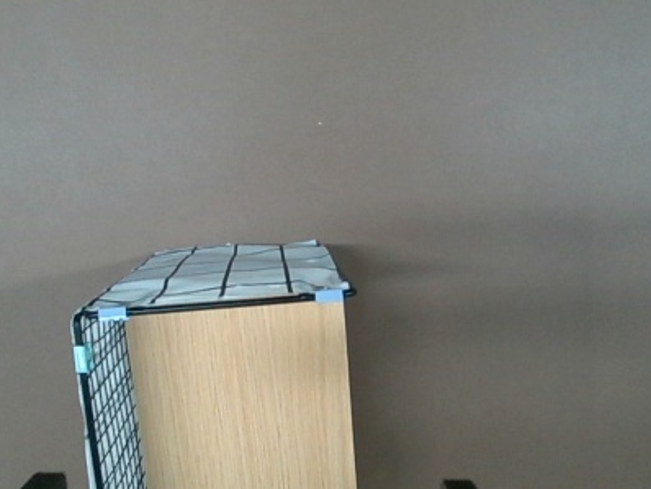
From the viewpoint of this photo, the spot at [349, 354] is 58.1 cm away.
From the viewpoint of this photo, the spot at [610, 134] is 58.1 cm away.
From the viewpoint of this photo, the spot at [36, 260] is 55.2 cm away.
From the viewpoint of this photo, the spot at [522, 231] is 58.4 cm away.
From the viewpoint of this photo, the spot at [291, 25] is 55.1 cm away.
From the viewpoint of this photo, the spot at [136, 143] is 54.9 cm away.
